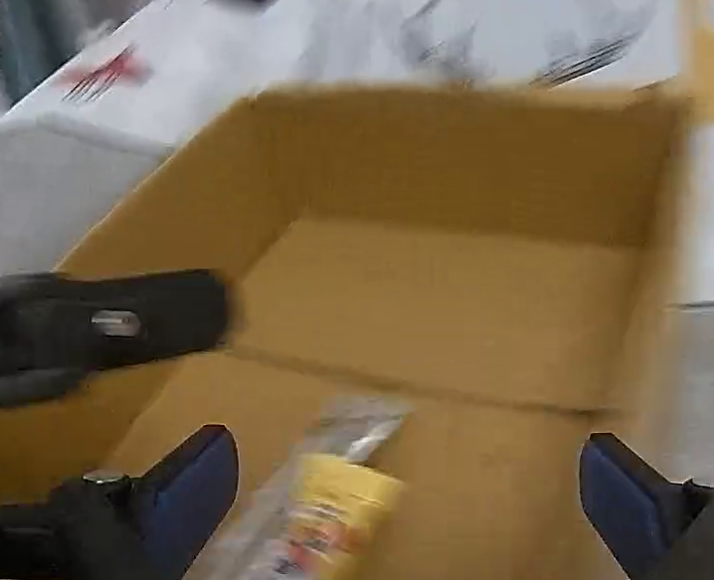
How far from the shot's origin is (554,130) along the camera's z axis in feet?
1.280

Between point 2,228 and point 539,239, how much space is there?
320 millimetres

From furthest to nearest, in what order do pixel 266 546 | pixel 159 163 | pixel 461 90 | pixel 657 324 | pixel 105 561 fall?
pixel 159 163 → pixel 461 90 → pixel 266 546 → pixel 657 324 → pixel 105 561

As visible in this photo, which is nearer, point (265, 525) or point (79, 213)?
point (265, 525)

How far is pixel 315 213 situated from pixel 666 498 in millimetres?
434

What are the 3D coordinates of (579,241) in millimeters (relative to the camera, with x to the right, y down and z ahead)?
(132, -29, 429)

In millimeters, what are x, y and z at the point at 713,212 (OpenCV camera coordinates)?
(225, -49, 431)

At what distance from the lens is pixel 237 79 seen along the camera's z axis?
0.516 meters

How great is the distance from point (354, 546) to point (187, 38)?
0.400 m

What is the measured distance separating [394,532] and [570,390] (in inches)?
4.37

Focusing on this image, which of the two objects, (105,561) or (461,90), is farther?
(461,90)

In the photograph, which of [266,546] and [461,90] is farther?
[461,90]

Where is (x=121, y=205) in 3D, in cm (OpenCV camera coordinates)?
(-13.0, -4.6, 39.4)

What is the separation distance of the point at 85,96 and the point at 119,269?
0.539 feet

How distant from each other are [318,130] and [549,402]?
0.752 feet

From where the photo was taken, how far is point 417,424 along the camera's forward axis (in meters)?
0.365

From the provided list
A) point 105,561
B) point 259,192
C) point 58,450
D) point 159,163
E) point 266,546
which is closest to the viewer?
point 105,561

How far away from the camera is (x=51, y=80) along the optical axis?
1.708 ft

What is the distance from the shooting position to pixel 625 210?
400mm

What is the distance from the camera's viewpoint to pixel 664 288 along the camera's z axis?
250mm

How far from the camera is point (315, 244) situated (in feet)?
1.635

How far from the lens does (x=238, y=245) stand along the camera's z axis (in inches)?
18.82

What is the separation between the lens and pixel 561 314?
0.392 meters
